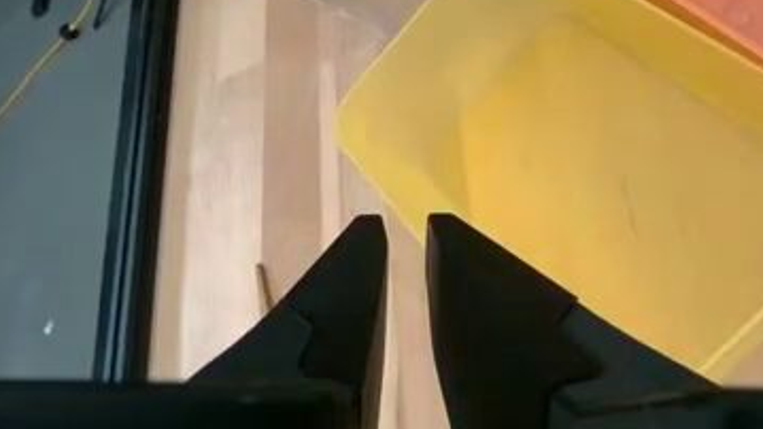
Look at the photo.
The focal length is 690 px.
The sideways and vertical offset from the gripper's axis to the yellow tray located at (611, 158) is 11.2 centimetres right and 6.5 centimetres down.
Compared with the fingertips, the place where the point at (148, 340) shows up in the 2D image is lower.
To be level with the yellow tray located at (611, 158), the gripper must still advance 18.8 centimetres.
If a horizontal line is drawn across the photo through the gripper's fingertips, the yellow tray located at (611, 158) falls above it.
